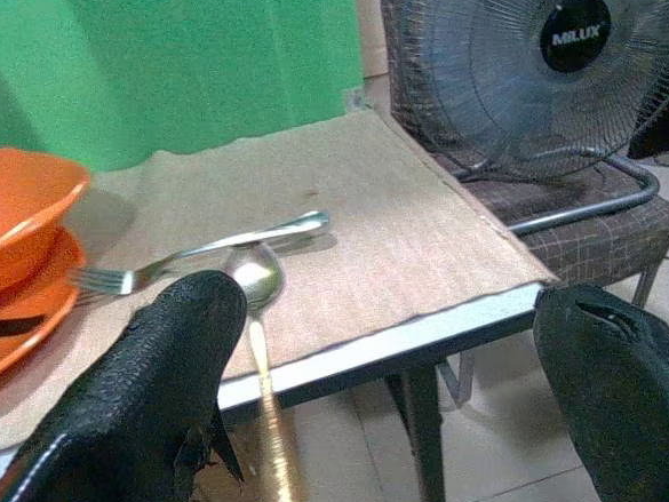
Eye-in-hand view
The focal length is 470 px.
For the spot at pixel (376, 465) and the spot at pixel (618, 312), whose distance to the camera is larger? Answer in a sentence.
As for the spot at pixel (376, 465) and the spot at pixel (618, 312), the farther away is the spot at pixel (376, 465).
Between the spot at pixel (191, 63) and the spot at pixel (421, 14), which is nearer the lens? Answer in a sentence.
In this photo, of the spot at pixel (421, 14) and the spot at pixel (191, 63), the one closer to the camera is the spot at pixel (191, 63).
depth check: the spot at pixel (288, 270) vs the spot at pixel (640, 431), which is farther
Answer in a sentence.
Of the spot at pixel (288, 270) and the spot at pixel (640, 431), the camera is farther from the spot at pixel (288, 270).
For this image, determine the depth of the spot at pixel (278, 242). Answer in centimeters. Answer in a sentence.
Along the camera's viewing axis, the spot at pixel (278, 242) is 33.5 centimetres out.
Could you work out the distance between the spot at pixel (640, 431) and the spot at pixel (376, 465)? Answer in centimeters. Answer in a sentence.
In the real scene, the spot at pixel (640, 431) and the spot at pixel (376, 465) are separated by 91.8 centimetres, point to point.
